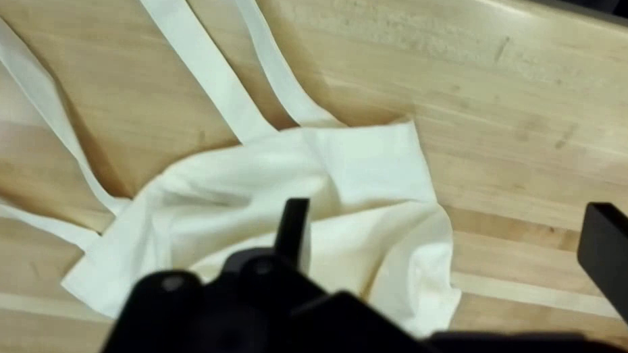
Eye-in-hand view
**What is the depth value of the desk located at <566, 109>, in millimeters? Number only.**
374

**Can the camera see the cloth bag right now?**
Yes.

**Estimate how far from the lens the spot at pixel <150, 3> is. Use millimeters. Number only.**
335

